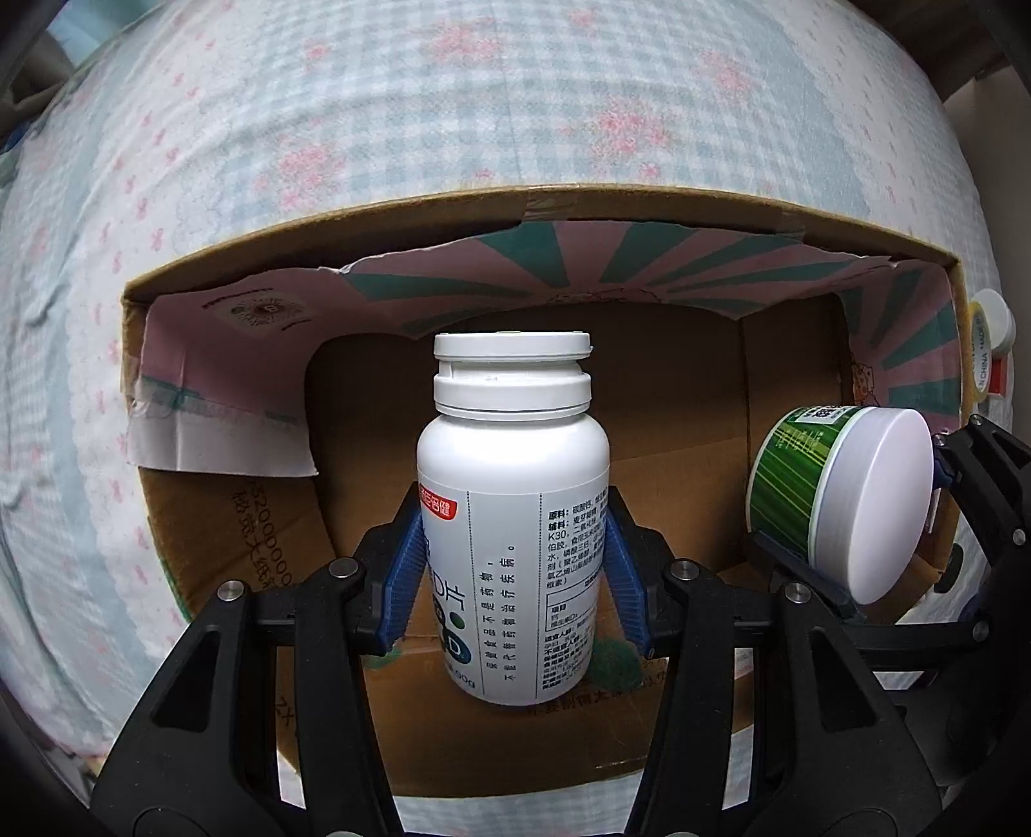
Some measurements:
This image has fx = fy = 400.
(1) i wonder if the white pill bottle located at [513, 454] is wider than 2 centimeters
Solution: yes
(2) From this vantage point, how far off is the white pill bottle located at [513, 454]? In cm, please. Just the number.
Solution: 8.1
(3) Give me the direct distance from the brown cardboard box located at [693, 387] to the white pill bottle located at [513, 454]. In cm, please. Just the number.
Solution: 12.6
